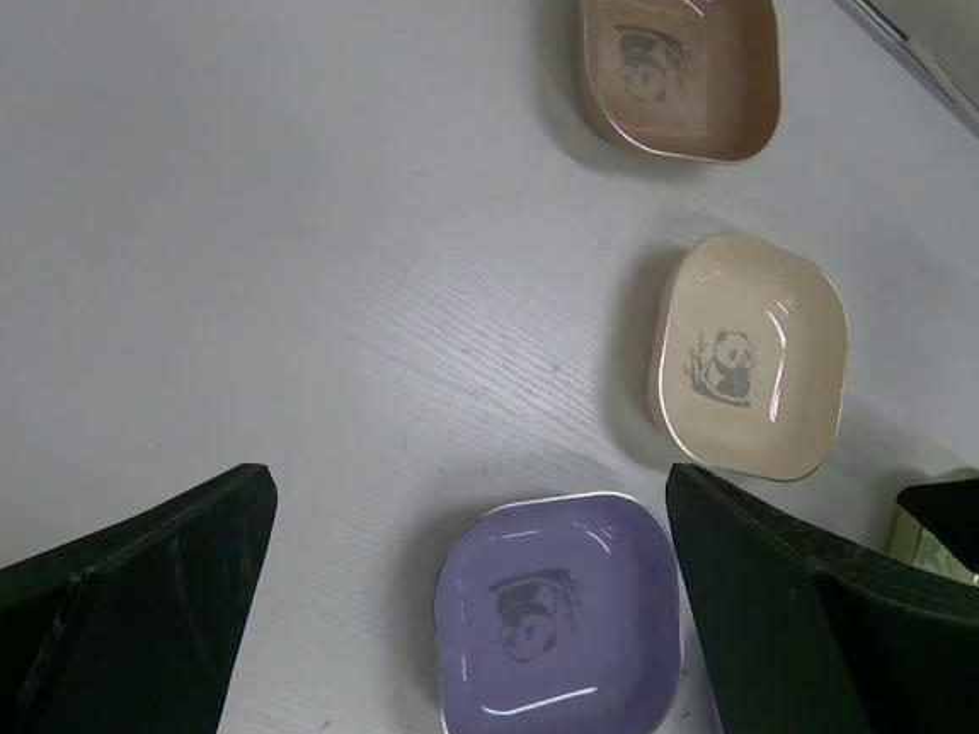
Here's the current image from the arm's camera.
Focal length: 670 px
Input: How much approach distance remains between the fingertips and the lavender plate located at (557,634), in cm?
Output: 5.5 centimeters
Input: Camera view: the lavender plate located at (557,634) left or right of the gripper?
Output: Right
